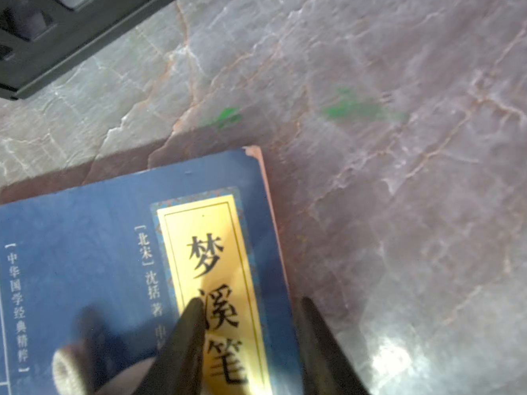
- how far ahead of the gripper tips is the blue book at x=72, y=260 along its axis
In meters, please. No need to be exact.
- Close to 0.02 metres.
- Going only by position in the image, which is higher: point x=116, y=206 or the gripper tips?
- In the image, point x=116, y=206 appears higher than the gripper tips.
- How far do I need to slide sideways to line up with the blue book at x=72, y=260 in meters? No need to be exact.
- 0.07 metres to the left, approximately.
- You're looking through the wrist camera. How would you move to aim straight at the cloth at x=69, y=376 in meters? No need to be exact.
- Move 0.06 metres to the left and 0.01 metres down.
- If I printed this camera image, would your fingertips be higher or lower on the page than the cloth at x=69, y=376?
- In the camera image, the fingertips appear higher than the cloth at x=69, y=376.
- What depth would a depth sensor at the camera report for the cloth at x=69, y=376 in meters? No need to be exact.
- Approximately 0.09 metres.
